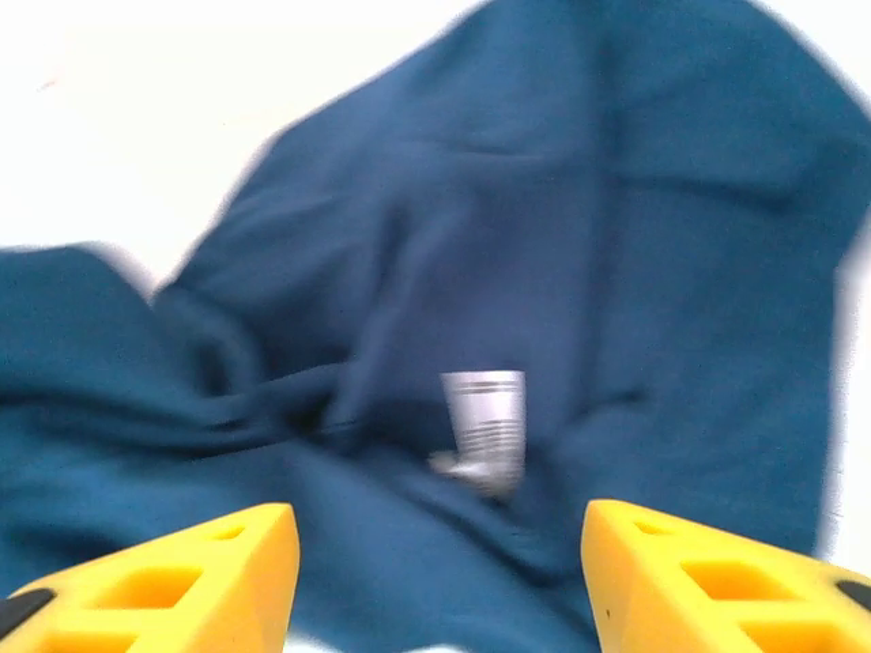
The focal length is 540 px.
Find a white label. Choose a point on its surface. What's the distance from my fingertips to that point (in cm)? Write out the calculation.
Where the fingertips would meet: pixel (437, 529), depth ≈ 9.3 cm
White label: pixel (483, 423), depth ≈ 22.6 cm
Forward = object depth - fingertip depth = 22.6 - 9.3 = 13.3 cm
Right of the fingertips ≈ 2.2 cm
Down from the fingertips ≈ 0.5 cm
Distance = √(forward² + right² + down²) = √(13.3² + 2.2² + 0.5²) = 13.5 cm
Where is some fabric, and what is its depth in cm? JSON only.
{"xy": [545, 245], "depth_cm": 23.2}
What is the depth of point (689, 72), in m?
0.231
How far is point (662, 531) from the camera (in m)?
0.076
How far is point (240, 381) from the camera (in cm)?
22.9
